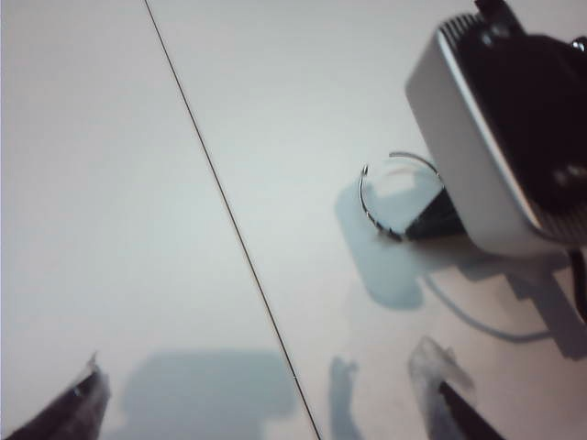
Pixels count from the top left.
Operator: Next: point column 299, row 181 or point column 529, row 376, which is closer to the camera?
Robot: point column 529, row 376
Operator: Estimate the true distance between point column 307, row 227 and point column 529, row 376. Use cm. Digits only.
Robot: 13.7
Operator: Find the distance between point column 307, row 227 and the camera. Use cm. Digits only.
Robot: 24.7
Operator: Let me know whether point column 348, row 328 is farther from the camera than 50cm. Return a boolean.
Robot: False
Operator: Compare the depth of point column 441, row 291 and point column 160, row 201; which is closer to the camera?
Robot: point column 441, row 291
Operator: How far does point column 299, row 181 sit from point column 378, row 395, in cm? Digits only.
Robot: 13.0
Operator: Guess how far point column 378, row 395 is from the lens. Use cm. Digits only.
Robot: 20.7
